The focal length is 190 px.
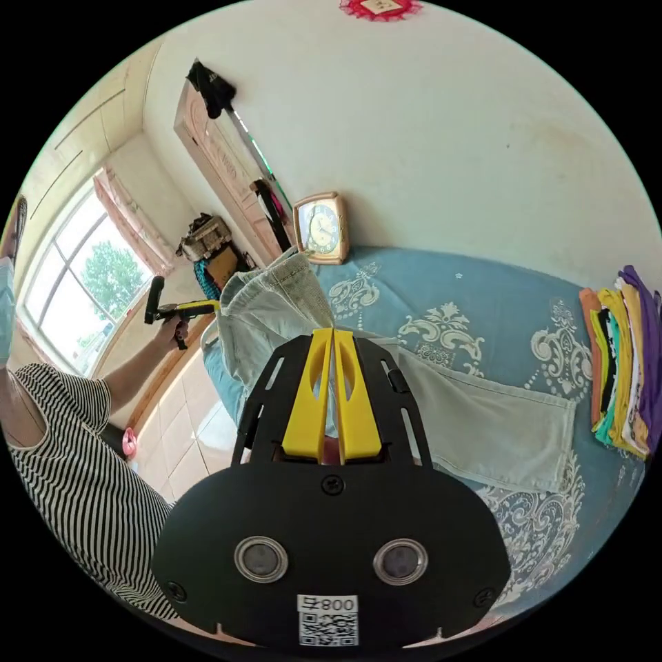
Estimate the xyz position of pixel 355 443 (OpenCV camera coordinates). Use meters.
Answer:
(0.008, 0.037, 0.061)

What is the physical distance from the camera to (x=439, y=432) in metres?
0.318

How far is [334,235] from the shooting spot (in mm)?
823

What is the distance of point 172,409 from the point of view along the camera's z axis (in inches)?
64.55

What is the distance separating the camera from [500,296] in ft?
1.379

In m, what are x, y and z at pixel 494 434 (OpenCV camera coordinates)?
(0.310, 0.186, 0.262)

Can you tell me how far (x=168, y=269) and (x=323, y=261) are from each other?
7.704 ft

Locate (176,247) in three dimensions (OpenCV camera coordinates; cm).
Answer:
(-203.0, -115.3, 184.6)

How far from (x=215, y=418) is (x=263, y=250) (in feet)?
5.151

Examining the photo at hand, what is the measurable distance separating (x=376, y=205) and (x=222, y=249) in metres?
1.800

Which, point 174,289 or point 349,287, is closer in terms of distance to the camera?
point 349,287

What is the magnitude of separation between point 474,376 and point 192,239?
2.261m

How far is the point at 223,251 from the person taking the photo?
69.71 inches

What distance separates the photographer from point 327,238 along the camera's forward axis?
2.840 feet

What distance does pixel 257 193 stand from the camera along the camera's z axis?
90.2 cm

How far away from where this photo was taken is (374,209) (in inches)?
27.12

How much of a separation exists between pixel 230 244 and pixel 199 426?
1.853 meters

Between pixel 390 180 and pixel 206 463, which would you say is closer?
pixel 390 180

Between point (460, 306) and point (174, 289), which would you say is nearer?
point (460, 306)

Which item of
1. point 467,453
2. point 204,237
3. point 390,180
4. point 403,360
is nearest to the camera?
point 467,453

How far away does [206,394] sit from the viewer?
152.7 centimetres

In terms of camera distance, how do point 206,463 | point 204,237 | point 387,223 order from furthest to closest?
1. point 204,237
2. point 206,463
3. point 387,223

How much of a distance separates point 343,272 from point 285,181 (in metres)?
0.627
